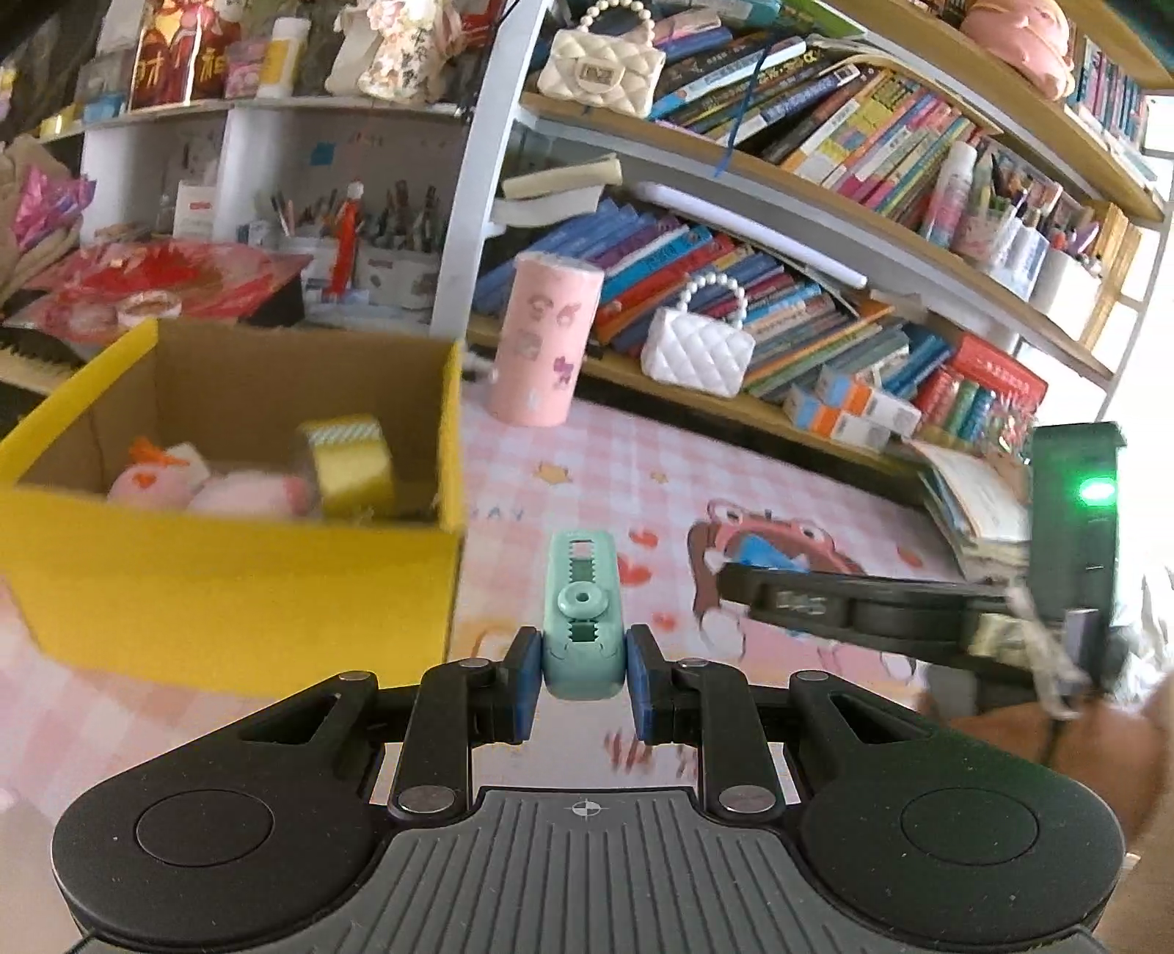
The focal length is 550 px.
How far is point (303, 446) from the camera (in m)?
0.28
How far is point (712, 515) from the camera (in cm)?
49.7
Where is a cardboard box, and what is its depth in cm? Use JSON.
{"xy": [254, 607], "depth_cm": 19.0}
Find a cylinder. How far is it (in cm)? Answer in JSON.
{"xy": [552, 306], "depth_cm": 47.2}
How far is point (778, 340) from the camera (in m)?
0.66
